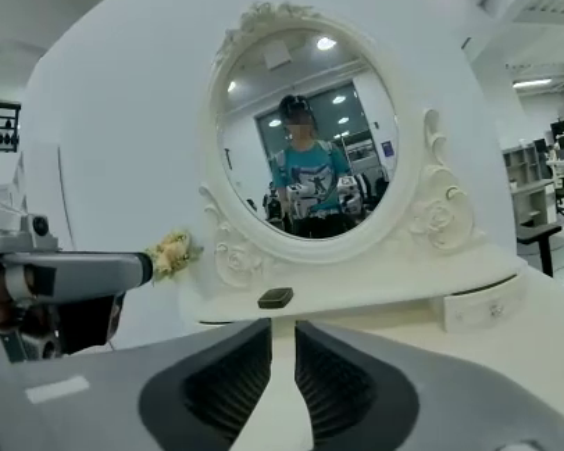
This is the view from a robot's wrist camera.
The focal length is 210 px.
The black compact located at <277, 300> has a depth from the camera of 43.1 cm.
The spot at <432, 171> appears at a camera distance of 37.5 cm.
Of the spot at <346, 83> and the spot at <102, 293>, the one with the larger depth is the spot at <346, 83>.
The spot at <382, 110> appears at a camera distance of 42.0 cm.
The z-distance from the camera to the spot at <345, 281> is 46.8 cm.
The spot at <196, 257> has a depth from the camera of 64.4 cm.
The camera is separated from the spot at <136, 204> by 71.0 cm.
